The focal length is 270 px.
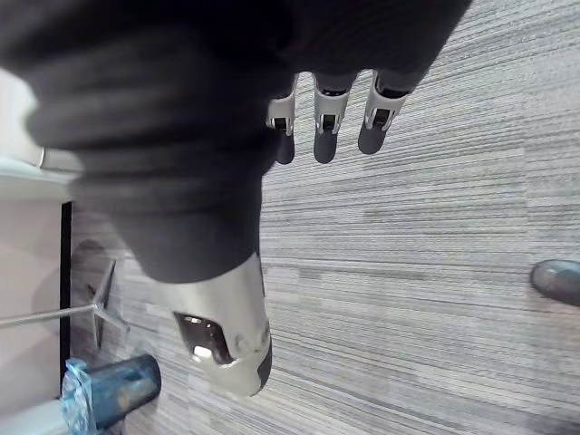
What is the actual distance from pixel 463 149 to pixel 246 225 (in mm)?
602

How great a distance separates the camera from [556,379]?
432 mm

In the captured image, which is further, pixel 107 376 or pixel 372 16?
pixel 107 376

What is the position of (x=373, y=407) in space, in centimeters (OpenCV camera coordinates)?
(19.7, 39.0, 59.2)

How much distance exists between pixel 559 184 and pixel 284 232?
1.834ft

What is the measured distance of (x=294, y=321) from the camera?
0.726m

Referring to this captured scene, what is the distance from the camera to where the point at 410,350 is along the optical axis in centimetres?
56.1

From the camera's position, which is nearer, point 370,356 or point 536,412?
point 536,412

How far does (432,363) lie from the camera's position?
1.757ft

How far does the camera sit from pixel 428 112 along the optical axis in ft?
1.871

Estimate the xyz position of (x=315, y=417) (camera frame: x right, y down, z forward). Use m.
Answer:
(0.082, 0.465, 0.670)

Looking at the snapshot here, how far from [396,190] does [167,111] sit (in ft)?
2.018

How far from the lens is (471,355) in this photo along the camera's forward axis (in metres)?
0.502

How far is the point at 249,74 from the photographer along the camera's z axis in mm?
50

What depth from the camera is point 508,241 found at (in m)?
0.483

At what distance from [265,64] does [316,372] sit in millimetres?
744

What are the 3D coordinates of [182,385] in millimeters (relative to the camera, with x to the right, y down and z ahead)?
(-351, 561, 968)

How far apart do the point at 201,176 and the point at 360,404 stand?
713mm

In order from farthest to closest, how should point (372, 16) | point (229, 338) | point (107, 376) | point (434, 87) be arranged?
point (107, 376) → point (434, 87) → point (229, 338) → point (372, 16)

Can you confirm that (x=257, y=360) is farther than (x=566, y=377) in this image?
No

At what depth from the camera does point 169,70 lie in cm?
4.4

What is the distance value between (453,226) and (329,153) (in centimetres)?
45.9

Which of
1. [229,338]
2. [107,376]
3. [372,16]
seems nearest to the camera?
[372,16]
